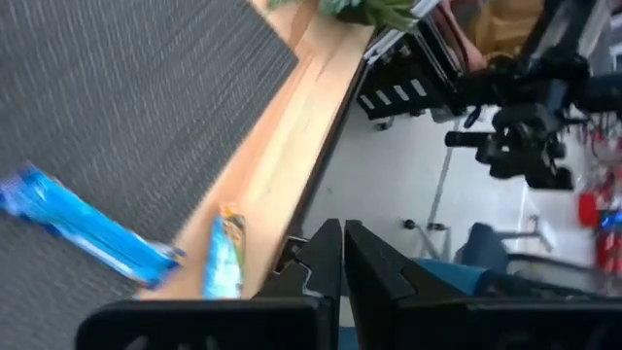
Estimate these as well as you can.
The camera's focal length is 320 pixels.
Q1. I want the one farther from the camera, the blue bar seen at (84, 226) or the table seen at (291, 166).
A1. the table

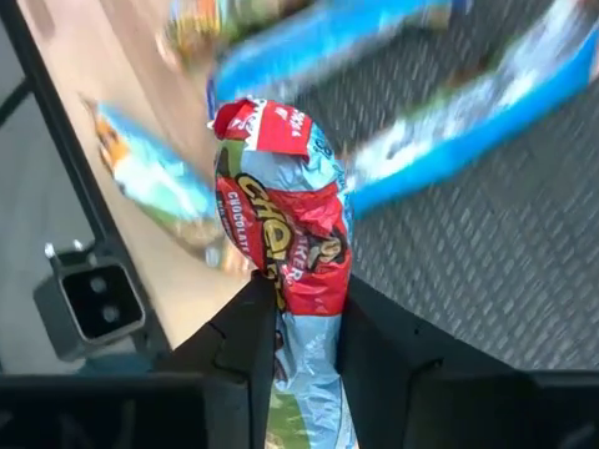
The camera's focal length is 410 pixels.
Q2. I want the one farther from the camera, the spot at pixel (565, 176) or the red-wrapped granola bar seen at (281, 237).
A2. the spot at pixel (565, 176)

